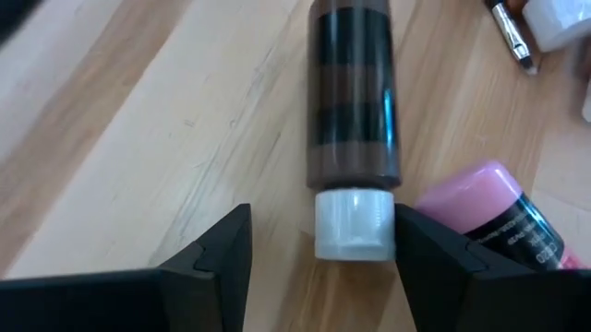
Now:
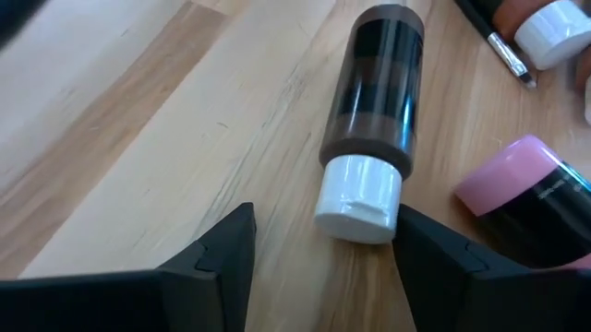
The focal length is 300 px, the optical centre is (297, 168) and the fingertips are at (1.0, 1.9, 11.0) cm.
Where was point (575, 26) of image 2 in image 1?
[589, 8]
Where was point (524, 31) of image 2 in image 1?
[533, 5]
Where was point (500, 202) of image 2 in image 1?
[464, 229]
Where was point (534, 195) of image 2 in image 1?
[494, 229]
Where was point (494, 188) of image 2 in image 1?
[457, 215]
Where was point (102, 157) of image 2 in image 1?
[67, 161]
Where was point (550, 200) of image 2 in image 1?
[506, 237]
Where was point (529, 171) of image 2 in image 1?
[489, 205]
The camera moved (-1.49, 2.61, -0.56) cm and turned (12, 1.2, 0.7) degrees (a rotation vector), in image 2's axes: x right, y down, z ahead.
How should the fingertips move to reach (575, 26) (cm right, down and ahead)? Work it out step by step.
Same point in image 1: (589, 8)
Lens distortion: too large to triangulate
Depth by eye ~ 13.9 cm
Right of the camera ~ 13.0 cm
Down from the camera ~ -6.7 cm
From the fingertips = (right, down, depth) - fingertips = (13.0, -6.7, 13.9) - (1.0, 1.9, 11.0) = (12.0, -8.6, 2.9) cm
Is that point where the fingertips would close? no
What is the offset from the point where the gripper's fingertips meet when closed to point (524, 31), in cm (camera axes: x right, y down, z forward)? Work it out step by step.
Same point in image 1: (533, 5)
Lens distortion: small
Without the rotation = (533, 5) rotated by (-12, -1.2, -0.7) degrees = (503, 78)
Shift in y = 78 - 31 = 47 px
Pixels from centre = 78 - 168 = -90 px
Depth = (focal length * move down - pixels from centre * move ahead) / shift = (300 * 2.61 - (-90) * (-0.56)) / 47 = (783 - 50.4) / 47 = 732.6 / 47 = 15.6 cm
Right of the camera ~ 12.0 cm
Down from the camera ~ -7.2 cm
From the fingertips = (right, down, depth) - fingertips = (12.0, -7.2, 15.6) - (1.0, 1.9, 11.0) = (11.0, -9.1, 4.6) cm
Is that point where the fingertips would close? no
